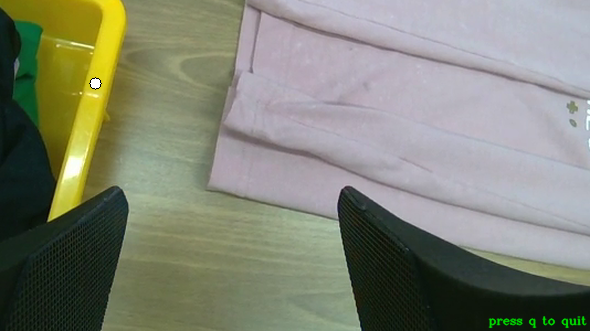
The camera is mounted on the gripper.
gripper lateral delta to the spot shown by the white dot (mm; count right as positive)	-72
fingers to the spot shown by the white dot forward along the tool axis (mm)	84
